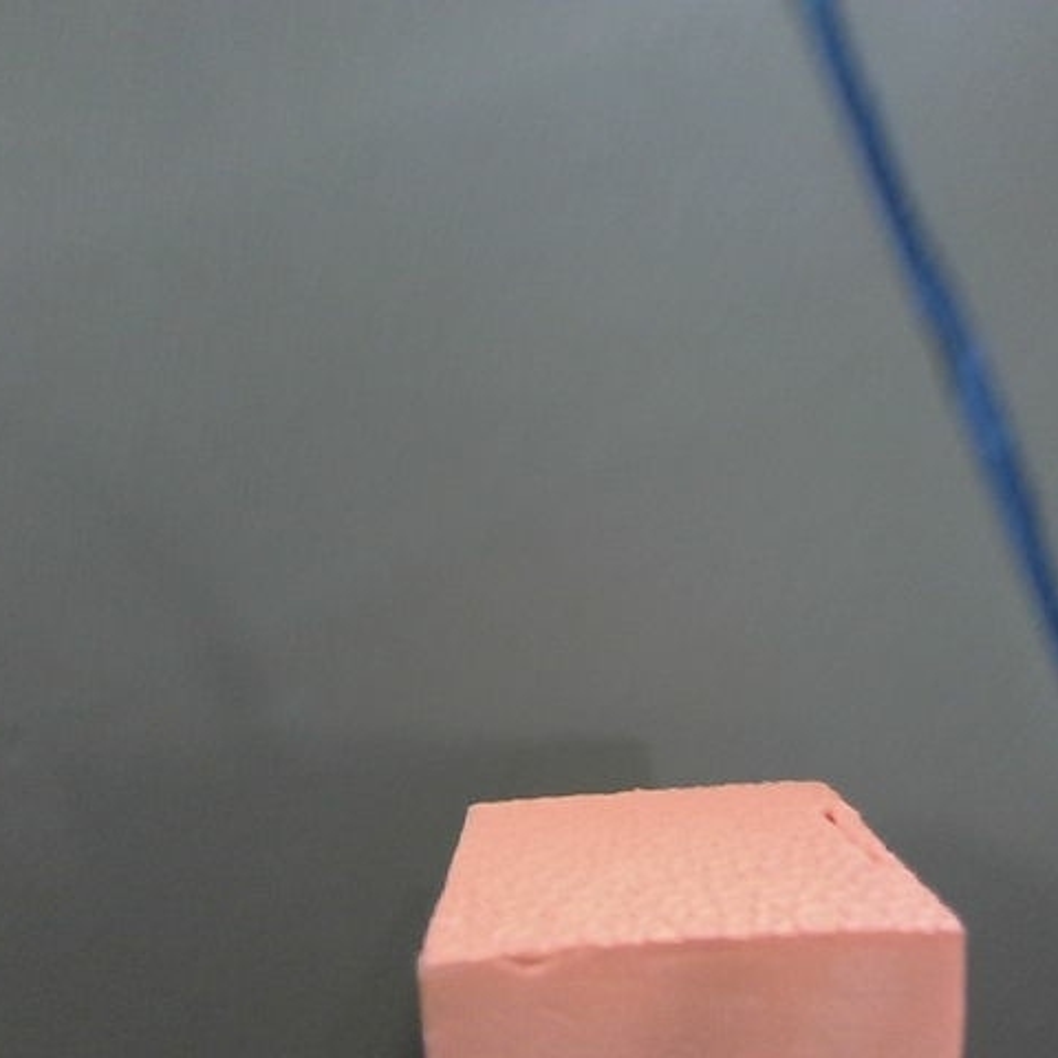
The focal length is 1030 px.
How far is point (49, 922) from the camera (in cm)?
19.3
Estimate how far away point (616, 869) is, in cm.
13.1
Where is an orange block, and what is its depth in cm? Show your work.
Position in the image: (693, 926)
Opposite edges: (430, 920), (959, 920)
Size in pixels = 959 - 430 = 529 px
Real size ≈ 6.0 cm
Depth = focal length · real size / size in pixels = 1030 · 6.0 / 529 = 11.7 cm
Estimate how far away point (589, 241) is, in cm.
21.3
